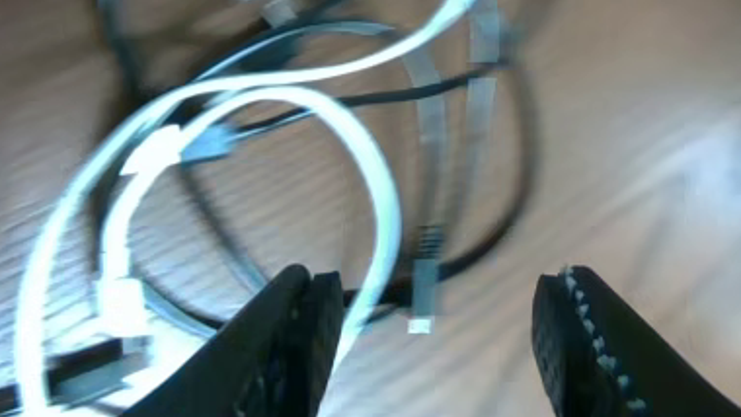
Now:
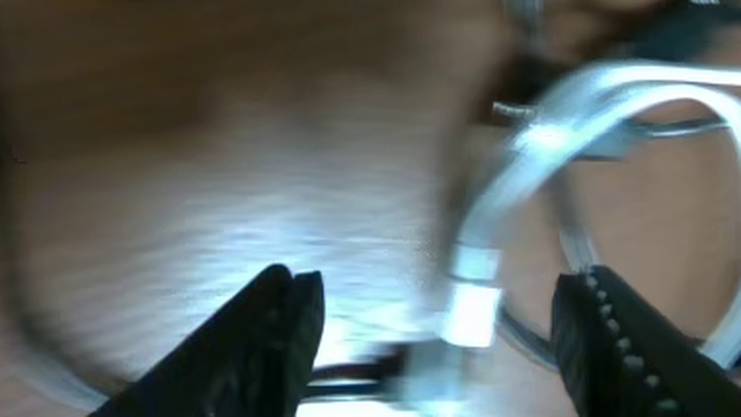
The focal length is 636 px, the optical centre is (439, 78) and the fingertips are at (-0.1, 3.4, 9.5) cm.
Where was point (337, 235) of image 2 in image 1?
out of view
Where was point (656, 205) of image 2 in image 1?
[284, 189]
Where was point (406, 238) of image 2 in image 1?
[50, 260]
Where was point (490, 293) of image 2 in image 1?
[132, 287]
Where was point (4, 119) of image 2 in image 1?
out of view
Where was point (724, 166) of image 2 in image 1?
[334, 147]
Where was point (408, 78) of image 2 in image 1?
[25, 125]
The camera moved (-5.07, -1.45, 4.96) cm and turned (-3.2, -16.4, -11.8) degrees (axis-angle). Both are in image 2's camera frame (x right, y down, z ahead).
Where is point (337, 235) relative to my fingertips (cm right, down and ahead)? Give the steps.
In image 1: out of view, so can't triangulate
Depth ≈ 13.6 cm
Right of the camera = (x - centre x) × depth / focal length = (337 - 439) × 13.6 / 636 = -2.2 cm
Down from the camera = (y - centre y) × depth / focal length = (235 - 78) × 13.6 / 636 = 3.4 cm
From the fingertips = (right, down, depth) - fingertips = (-2.2, 3.4, 13.6) - (-0.1, 3.4, 9.5) = (-2.1, 0.0, 4.1) cm
Between the fingers? no
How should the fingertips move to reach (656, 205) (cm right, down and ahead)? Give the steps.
In image 1: (284, 189)
Lens distortion: small
With the camera's turn undone = (284, 189) rotated by (3.2, 16.4, 11.8) degrees = (453, 136)
Parallax in x = 453 - 656 = -203 px
Pixels from centre = 453 - 439 = 14 px
Depth = (focal length × move right - pixels from centre × move ahead) / parallax = (636 × (-5.07) - 14 × 4.96) / (-203) = (-3224.52 - 69.44) / (-203) = -3293.96 / (-203) = 16.2 cm
Right of the camera = (x - centre x) × depth / focal length = (656 - 439) × 16.2 / 636 = 5.5 cm
Down from the camera = (y - centre y) × depth / focal length = (205 - 78) × 16.2 / 636 = 3.2 cm
From the fingertips = (right, down, depth) - fingertips = (5.5, 3.2, 16.2) - (-0.1, 3.4, 9.5) = (5.6, -0.2, 6.7) cm
Between the fingers? no
